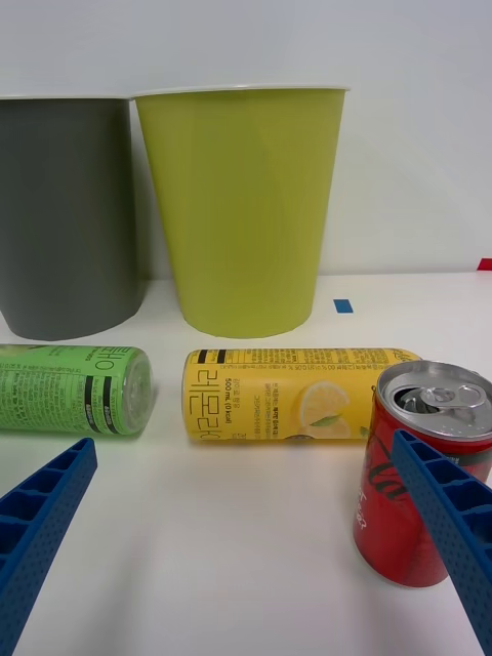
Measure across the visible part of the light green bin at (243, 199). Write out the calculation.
True size ~ 22.7 cm
Edges: (240, 87), (240, 336)
Size in pixels = 336 - 87 = 249 px
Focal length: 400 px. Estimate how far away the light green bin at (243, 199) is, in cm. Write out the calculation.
Depth = focal length * true size / size in pixels = 400 * 22.7 / 249 = 36.5 cm
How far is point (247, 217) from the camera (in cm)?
35.4
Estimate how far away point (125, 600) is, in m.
0.199
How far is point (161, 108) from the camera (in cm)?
31.9
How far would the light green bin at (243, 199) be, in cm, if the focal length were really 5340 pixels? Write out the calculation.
Depth = focal length * true size / size in pixels = 5340 * 22.7 / 249 = 486.8 cm
